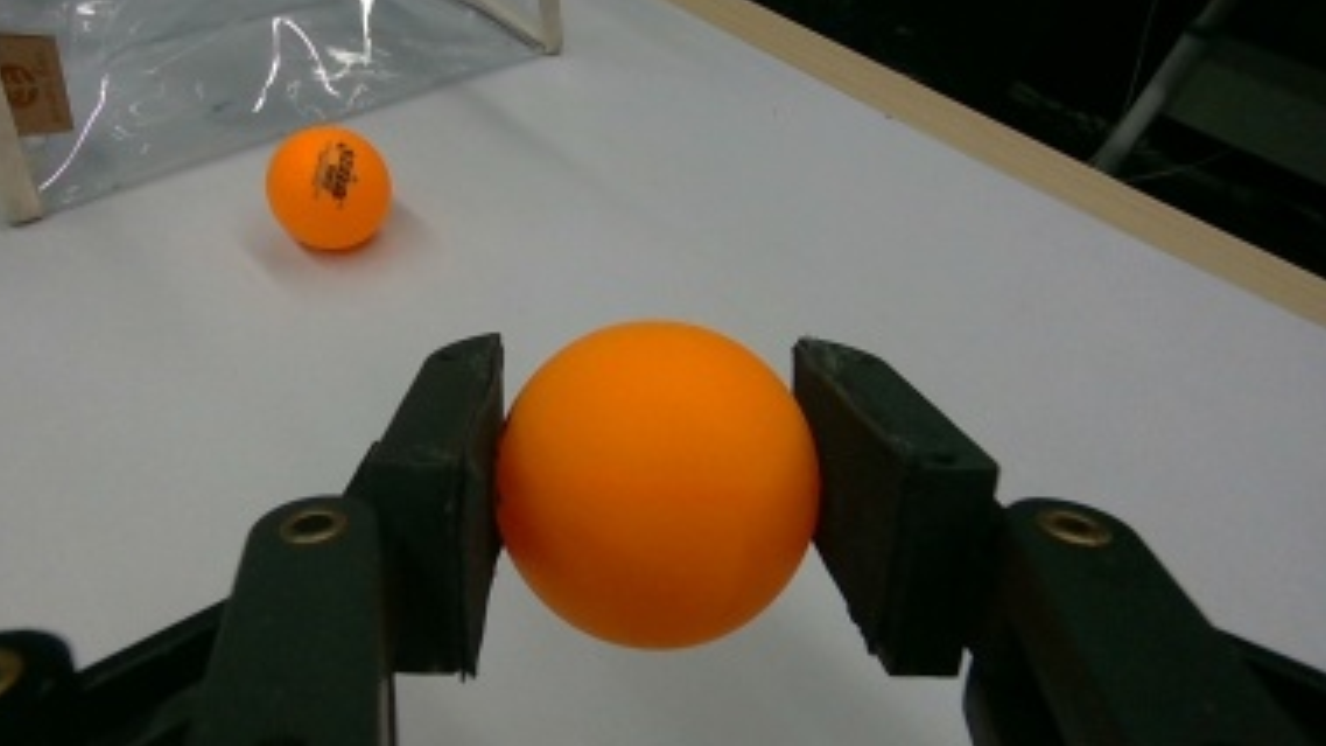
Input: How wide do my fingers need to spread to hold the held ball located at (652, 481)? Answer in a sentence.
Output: I'd put it at 3.6 cm.
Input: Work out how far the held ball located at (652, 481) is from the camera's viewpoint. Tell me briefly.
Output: Estimated at 7.6 cm.
